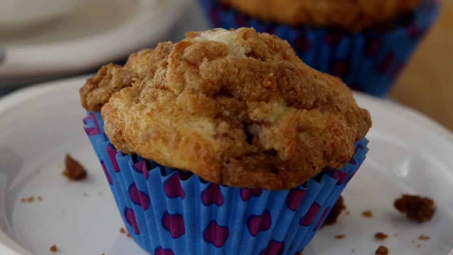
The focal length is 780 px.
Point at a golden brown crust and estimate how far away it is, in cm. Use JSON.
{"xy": [237, 112], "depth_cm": 18.3}
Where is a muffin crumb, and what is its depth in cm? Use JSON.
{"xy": [416, 207], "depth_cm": 21.9}
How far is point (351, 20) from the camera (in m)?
0.29
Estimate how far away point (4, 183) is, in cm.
22.5
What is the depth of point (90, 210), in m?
0.22
